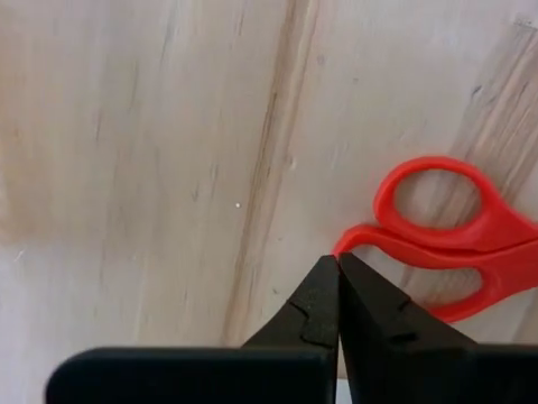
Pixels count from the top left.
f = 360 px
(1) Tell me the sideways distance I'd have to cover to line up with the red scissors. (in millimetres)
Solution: right by 58 millimetres
